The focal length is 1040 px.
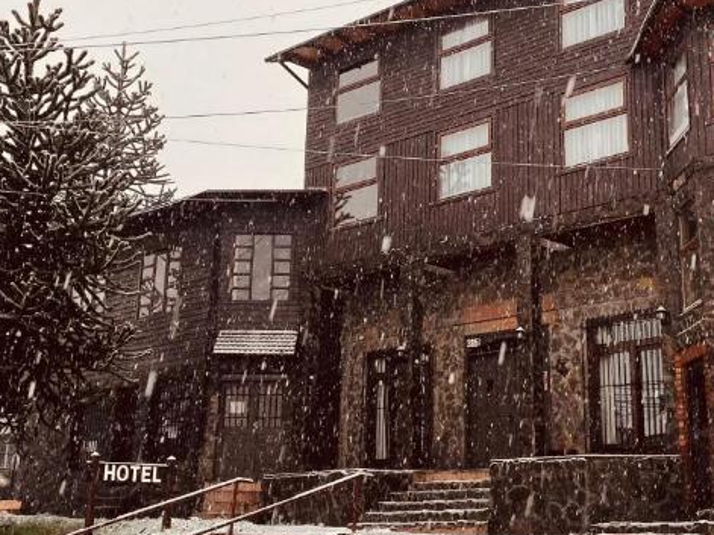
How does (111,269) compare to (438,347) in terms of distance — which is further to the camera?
(438,347)

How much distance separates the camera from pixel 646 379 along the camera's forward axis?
19447 millimetres

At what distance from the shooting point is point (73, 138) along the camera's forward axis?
18.6 meters

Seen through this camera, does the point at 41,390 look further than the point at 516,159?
No

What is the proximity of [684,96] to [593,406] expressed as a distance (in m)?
6.27

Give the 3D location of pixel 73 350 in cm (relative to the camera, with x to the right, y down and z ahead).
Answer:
(-494, 144, 1897)

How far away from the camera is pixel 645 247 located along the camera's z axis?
1990cm

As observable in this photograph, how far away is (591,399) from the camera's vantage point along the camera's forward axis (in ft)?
66.3

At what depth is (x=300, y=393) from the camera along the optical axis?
989 inches

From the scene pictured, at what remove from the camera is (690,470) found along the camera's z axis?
674 inches

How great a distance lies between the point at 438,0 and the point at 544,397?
971cm

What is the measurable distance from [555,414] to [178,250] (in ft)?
37.7

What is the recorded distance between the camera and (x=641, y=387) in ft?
64.0

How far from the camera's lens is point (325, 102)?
88.3ft

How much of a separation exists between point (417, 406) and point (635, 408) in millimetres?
5241

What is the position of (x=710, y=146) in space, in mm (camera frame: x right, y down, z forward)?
(6100, -2090, 17350)

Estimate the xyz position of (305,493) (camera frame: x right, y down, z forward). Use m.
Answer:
(-0.80, 3.66, 17.27)

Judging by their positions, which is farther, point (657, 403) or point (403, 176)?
point (403, 176)

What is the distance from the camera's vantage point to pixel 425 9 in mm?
24602

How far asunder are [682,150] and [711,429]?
523cm

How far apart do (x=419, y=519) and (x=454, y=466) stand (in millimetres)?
3964
